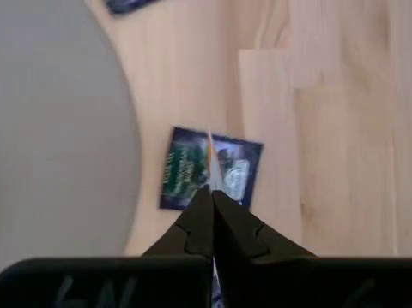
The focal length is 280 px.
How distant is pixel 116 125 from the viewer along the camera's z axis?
0.21 m

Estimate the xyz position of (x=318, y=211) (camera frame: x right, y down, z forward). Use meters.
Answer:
(0.097, 0.051, 0.249)

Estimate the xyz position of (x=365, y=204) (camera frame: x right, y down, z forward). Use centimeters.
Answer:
(14.2, 4.6, 25.8)

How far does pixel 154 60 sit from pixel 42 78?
0.09m

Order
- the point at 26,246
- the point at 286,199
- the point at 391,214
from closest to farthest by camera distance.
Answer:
the point at 26,246
the point at 286,199
the point at 391,214

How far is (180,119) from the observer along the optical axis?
22.0 centimetres

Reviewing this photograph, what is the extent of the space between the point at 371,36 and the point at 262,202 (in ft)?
0.57

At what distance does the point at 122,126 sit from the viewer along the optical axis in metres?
0.21

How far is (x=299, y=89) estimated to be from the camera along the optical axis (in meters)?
0.24

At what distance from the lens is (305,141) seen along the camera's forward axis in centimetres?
24.4

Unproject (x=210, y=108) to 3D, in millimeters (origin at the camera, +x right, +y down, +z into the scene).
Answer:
(3, -37, 225)

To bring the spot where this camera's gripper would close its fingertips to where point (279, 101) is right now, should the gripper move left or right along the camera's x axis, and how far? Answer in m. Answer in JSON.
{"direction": "right", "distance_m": 0.059}

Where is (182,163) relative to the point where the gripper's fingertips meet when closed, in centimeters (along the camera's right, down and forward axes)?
(-2.1, -1.2, 10.8)

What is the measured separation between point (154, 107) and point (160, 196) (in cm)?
7.0

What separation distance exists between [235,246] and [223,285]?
0.93 inches

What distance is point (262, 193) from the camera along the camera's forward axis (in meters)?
0.24

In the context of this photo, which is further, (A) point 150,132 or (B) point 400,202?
(B) point 400,202

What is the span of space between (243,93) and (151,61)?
0.255ft

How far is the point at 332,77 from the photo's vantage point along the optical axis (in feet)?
0.81

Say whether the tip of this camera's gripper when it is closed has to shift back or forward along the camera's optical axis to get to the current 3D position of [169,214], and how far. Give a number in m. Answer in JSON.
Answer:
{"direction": "forward", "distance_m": 0.111}

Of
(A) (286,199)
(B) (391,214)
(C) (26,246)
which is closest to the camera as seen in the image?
(C) (26,246)

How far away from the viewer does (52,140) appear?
200mm

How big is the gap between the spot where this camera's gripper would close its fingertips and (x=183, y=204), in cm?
11.4

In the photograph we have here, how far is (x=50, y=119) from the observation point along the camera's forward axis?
199mm

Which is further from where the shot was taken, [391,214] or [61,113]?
[391,214]

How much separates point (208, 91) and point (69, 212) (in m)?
0.14
